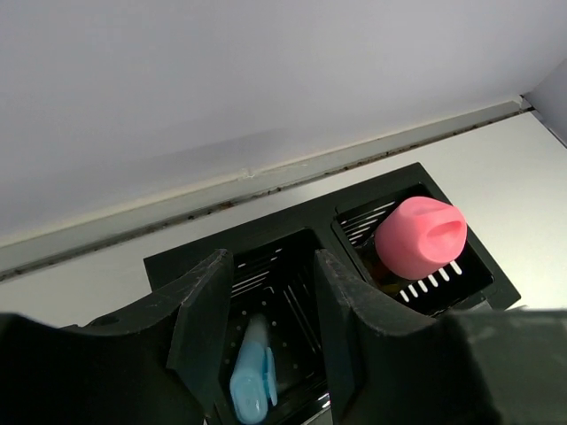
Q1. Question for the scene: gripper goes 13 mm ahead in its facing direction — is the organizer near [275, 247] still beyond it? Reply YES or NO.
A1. YES.

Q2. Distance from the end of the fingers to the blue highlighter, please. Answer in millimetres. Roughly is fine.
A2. Around 60 mm.

